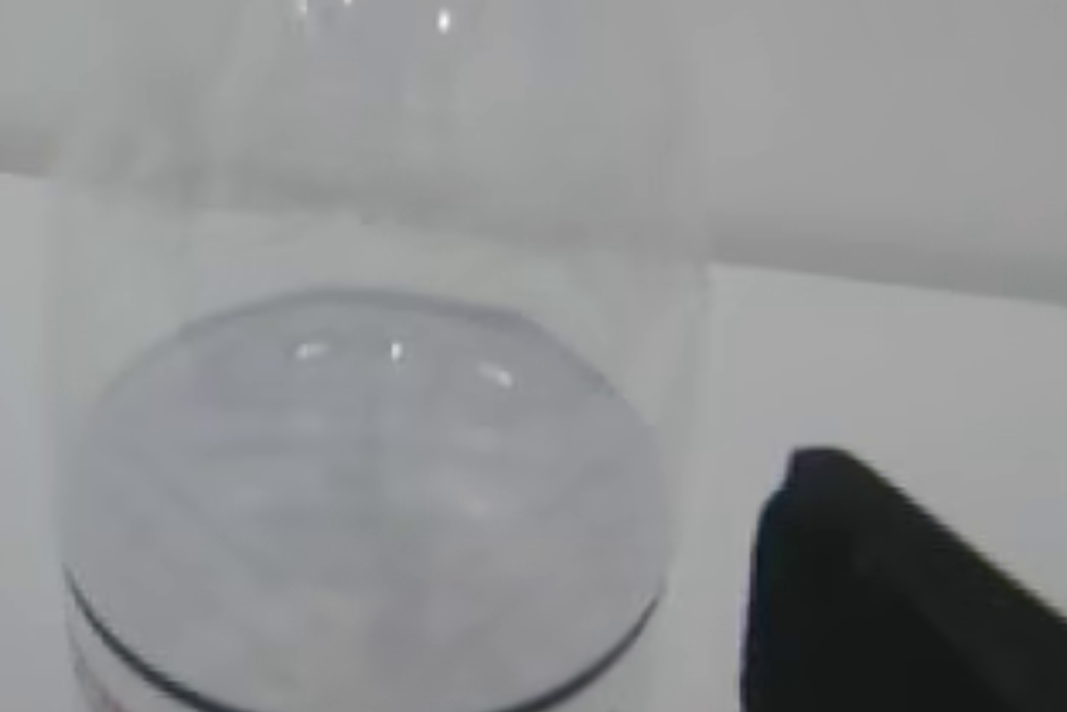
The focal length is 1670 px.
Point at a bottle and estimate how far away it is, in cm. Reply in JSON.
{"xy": [380, 257], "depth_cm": 43.3}
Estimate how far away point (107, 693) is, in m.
0.161
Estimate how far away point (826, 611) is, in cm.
10.5
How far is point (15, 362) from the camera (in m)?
0.395
